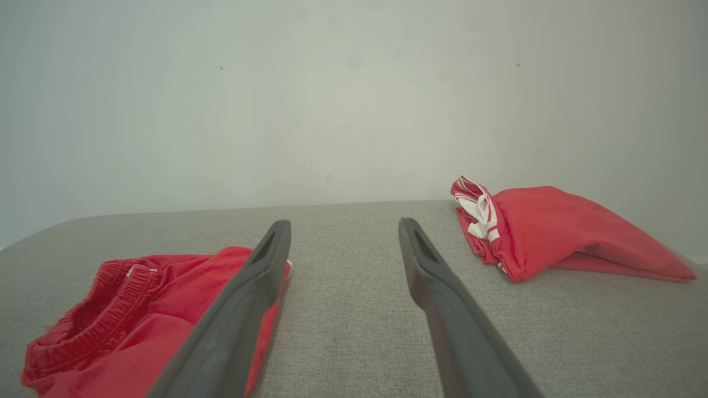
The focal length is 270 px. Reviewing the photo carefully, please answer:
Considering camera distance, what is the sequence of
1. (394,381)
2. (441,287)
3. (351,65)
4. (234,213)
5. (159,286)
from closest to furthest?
(441,287) → (394,381) → (159,286) → (234,213) → (351,65)

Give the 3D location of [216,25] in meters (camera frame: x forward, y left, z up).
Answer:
(0.508, 0.266, 0.377)

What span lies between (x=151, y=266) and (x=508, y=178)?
64.8cm

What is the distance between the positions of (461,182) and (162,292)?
0.397 m

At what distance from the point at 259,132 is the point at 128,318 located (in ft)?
1.546

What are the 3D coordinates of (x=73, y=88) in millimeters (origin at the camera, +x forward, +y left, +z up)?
(579, 640, 300)

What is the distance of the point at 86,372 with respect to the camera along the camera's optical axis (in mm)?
167

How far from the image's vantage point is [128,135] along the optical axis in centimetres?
61.9

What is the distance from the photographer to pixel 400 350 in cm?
20.9

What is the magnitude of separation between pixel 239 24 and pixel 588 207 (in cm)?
65.9

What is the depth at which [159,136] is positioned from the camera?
61.4 centimetres

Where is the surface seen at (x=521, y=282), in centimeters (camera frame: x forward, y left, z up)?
(26.2, -16.3, -6.1)

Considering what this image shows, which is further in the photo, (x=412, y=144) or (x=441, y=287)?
(x=412, y=144)

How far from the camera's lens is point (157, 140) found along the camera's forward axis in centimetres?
61.8

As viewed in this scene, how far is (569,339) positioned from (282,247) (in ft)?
0.784

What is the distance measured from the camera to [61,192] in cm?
69.9

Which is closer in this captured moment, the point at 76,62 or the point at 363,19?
the point at 363,19

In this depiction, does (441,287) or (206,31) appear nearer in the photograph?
(441,287)

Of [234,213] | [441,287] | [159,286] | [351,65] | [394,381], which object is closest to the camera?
[441,287]

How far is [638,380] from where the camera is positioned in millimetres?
174

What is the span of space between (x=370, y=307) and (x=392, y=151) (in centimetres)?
42.0

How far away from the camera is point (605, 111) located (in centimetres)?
52.3

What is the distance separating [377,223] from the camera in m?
0.388
